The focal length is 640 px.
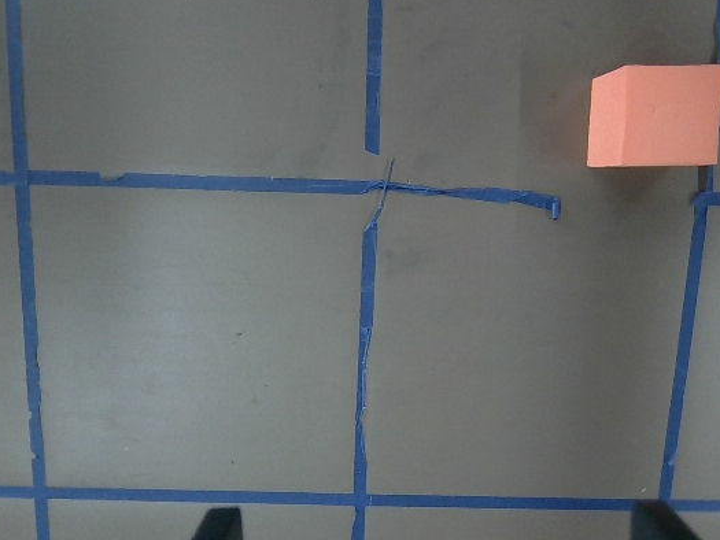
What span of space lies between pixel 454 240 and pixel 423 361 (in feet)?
0.301

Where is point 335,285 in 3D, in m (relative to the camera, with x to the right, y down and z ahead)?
(-0.018, 0.011, 0.459)

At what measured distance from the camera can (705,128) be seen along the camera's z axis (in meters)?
0.380

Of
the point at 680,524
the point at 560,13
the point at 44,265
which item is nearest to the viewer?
the point at 680,524

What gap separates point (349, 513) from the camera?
485mm

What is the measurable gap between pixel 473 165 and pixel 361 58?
10.5 centimetres

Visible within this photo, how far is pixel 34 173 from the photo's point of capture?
45.0 cm

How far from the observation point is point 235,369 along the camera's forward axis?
469mm

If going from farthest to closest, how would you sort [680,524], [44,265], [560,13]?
[44,265]
[560,13]
[680,524]

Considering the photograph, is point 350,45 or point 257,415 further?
point 257,415

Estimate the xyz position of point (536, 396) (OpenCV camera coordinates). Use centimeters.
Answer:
(13.2, 9.5, 46.9)

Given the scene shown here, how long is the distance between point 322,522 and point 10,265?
297 mm

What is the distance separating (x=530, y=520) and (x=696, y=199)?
0.270 m

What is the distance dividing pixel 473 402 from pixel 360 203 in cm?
17.0

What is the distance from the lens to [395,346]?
1.526ft

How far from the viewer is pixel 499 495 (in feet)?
1.579

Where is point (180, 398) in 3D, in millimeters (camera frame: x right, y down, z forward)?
(-133, 95, 473)

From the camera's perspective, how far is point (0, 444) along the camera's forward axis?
48.1 centimetres

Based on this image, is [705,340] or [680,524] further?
[705,340]

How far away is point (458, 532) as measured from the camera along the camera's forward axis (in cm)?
48.6

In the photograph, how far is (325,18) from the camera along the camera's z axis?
43.2cm

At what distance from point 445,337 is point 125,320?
0.760 ft

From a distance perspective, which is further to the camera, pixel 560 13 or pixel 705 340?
pixel 705 340
